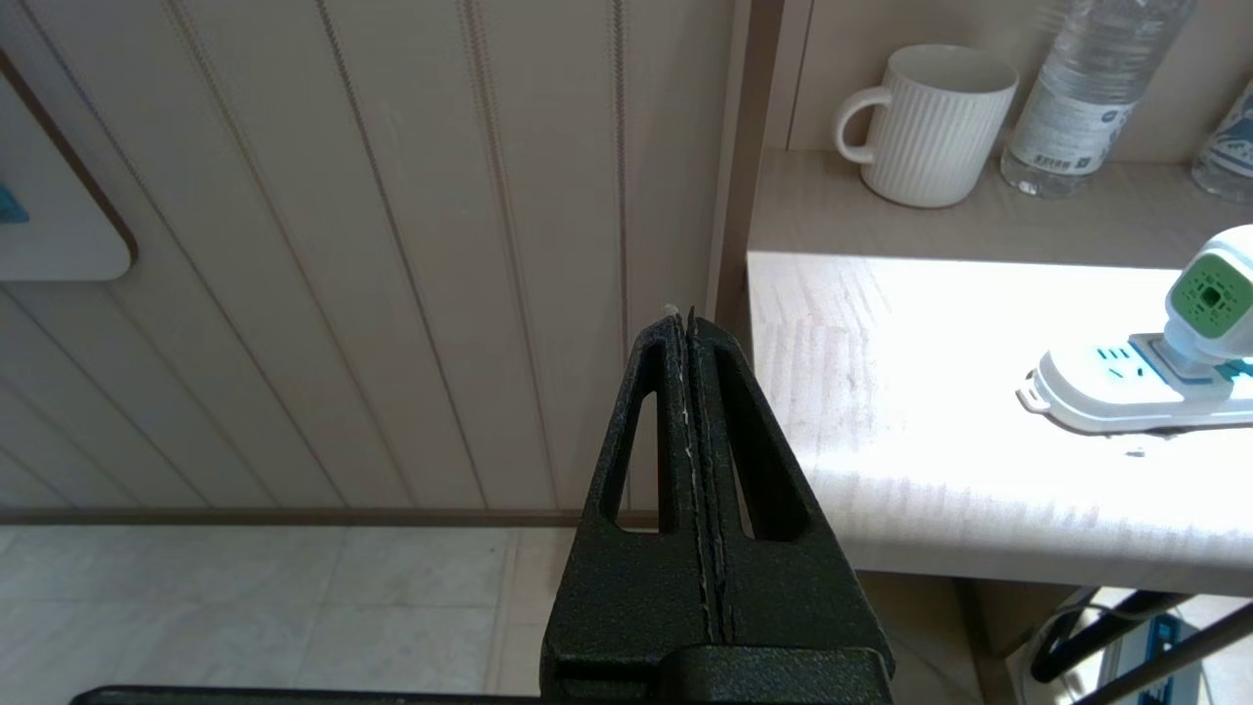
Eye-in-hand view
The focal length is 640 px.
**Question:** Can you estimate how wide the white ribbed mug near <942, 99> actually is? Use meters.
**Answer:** 0.106 meters.

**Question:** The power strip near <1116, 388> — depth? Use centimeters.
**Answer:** 34.4 centimeters.

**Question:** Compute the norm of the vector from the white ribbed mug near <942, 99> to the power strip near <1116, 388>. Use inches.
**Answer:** 8.8 inches.

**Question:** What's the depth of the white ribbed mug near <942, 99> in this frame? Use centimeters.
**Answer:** 44.0 centimeters.

